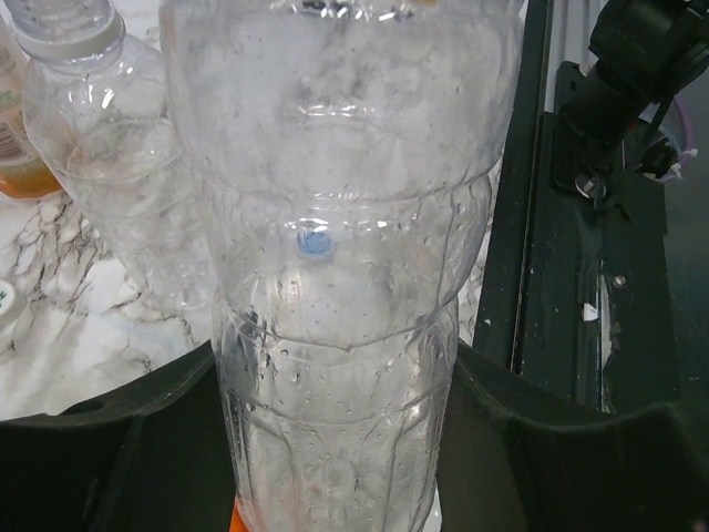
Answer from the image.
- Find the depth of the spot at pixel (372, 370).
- approx. 3.1 inches
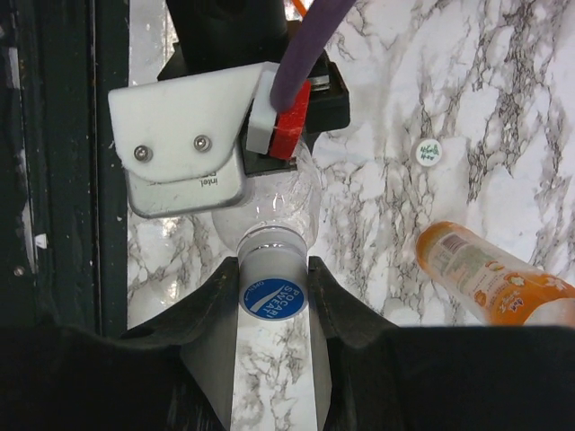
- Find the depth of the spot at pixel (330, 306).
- approx. 3.5 inches
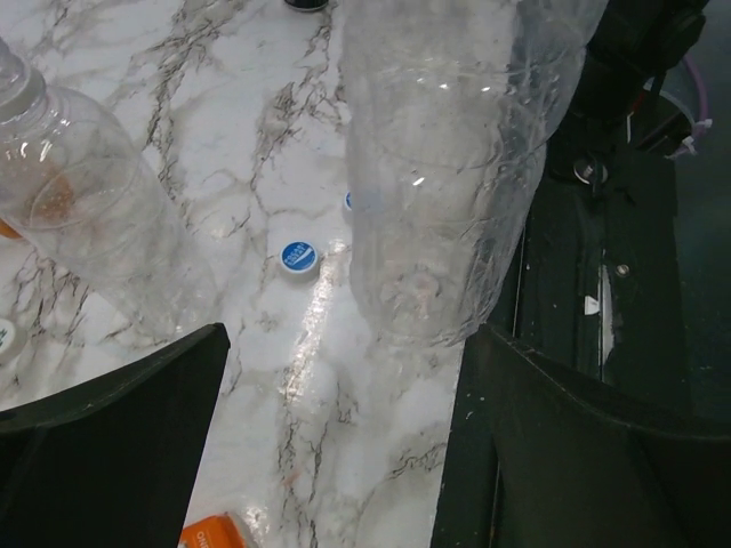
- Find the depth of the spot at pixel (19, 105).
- approx. 6.0 inches
